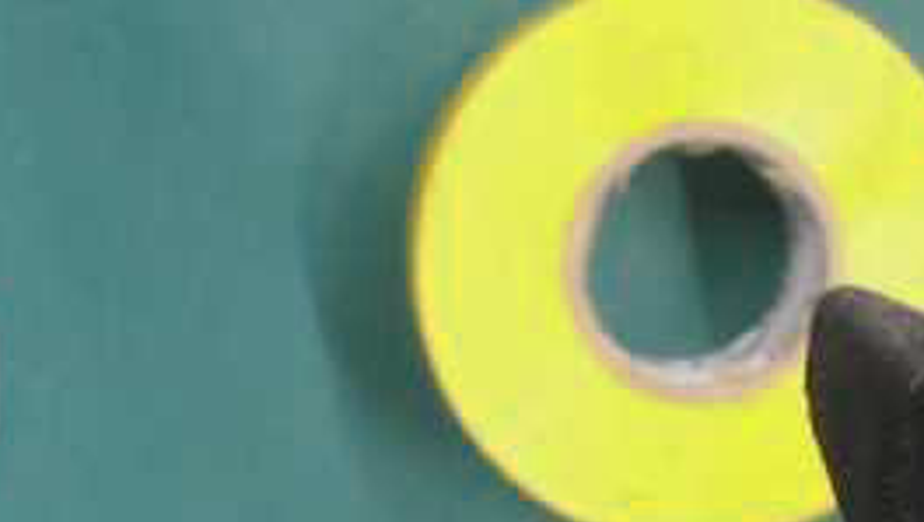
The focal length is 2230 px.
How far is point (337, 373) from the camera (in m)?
0.310
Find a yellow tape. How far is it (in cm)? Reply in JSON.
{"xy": [659, 453], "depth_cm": 29.5}
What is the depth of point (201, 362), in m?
0.309
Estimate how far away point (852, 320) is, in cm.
15.4
